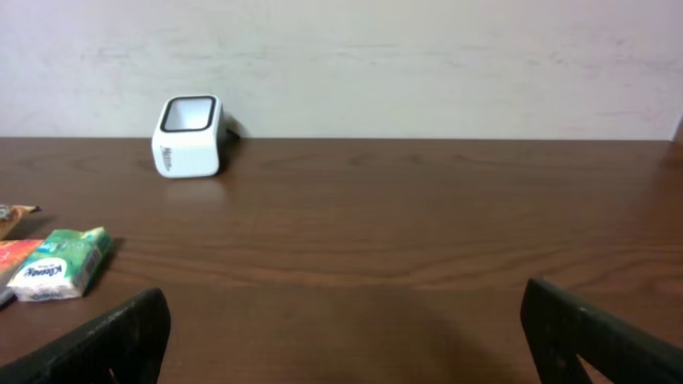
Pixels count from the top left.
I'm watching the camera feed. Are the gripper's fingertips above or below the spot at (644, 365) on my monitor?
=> above
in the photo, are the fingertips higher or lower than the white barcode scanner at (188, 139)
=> lower
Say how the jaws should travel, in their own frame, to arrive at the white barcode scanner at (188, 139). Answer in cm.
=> 20.6 left, 6.0 down and 38.1 forward
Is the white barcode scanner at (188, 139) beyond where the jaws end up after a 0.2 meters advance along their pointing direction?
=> yes
